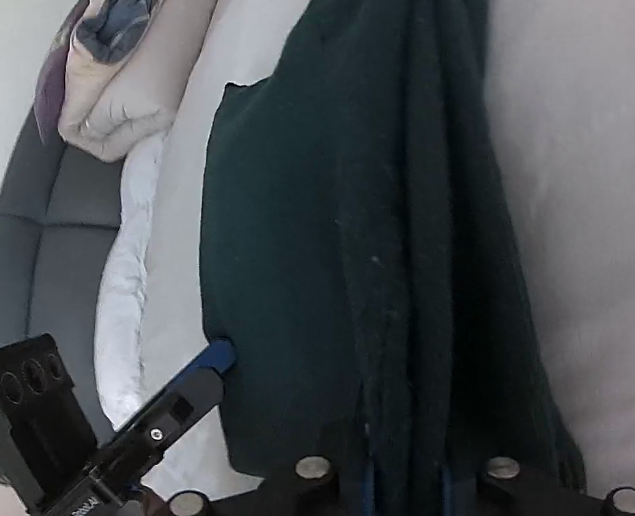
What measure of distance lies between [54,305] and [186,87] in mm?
936

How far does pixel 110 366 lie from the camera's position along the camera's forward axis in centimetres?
113.2

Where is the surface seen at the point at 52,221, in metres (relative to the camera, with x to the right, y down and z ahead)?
(-1.098, -0.156, 1.477)

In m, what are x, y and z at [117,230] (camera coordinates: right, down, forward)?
(-0.816, -0.116, 1.578)

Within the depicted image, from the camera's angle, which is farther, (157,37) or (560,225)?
(157,37)

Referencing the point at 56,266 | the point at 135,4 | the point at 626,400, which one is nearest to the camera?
the point at 626,400

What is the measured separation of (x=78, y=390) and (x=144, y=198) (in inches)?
29.29

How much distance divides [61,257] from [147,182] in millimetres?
544

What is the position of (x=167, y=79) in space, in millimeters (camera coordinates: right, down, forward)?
(-486, -544, 1176)

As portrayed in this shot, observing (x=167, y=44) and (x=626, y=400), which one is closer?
(x=626, y=400)

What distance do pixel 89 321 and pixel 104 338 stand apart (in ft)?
1.088

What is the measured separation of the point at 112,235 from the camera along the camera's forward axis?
1563 mm

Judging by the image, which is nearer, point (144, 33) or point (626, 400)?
point (626, 400)

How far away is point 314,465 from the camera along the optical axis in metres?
0.095

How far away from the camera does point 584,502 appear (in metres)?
0.069

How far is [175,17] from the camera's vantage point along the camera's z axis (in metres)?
1.166

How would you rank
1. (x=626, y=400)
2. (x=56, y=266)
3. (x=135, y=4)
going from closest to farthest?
(x=626, y=400) → (x=135, y=4) → (x=56, y=266)

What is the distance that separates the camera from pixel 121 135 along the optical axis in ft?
4.471

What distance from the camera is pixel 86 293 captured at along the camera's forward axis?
57.66 inches

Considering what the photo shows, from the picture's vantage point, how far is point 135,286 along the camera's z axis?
3.872 feet

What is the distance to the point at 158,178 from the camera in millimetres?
1274

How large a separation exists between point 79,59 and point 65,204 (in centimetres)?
67.7

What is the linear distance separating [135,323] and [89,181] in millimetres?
791
